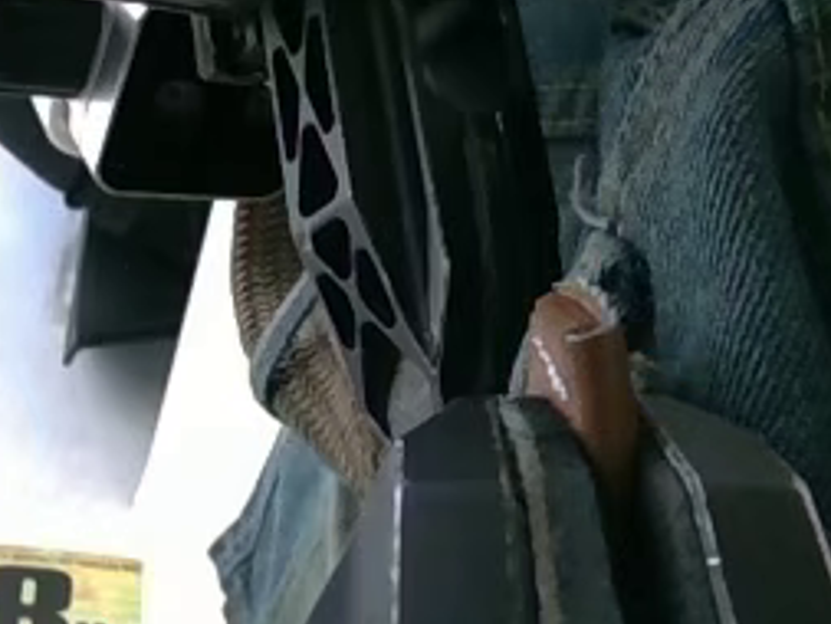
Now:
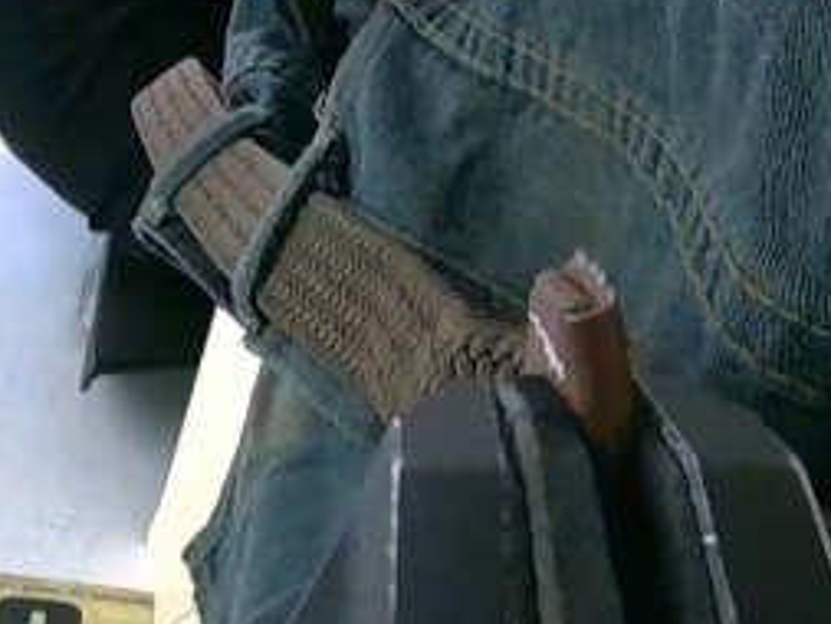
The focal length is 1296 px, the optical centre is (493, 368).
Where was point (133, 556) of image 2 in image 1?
[120, 523]
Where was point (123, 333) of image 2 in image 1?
[102, 307]
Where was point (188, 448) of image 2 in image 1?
[171, 415]
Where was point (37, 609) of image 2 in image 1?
[28, 576]
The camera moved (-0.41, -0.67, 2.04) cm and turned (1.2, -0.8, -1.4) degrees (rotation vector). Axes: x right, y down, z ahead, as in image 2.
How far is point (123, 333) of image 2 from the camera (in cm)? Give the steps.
Match in image 1: (102, 307)
Lens distortion: small
Without the rotation = (102, 307) rotated by (-1.2, 0.8, 1.4) degrees = (123, 325)
Parallax in y = 325 - 333 = -8 px, too small to triangulate
Estimated depth ≈ 98.4 cm
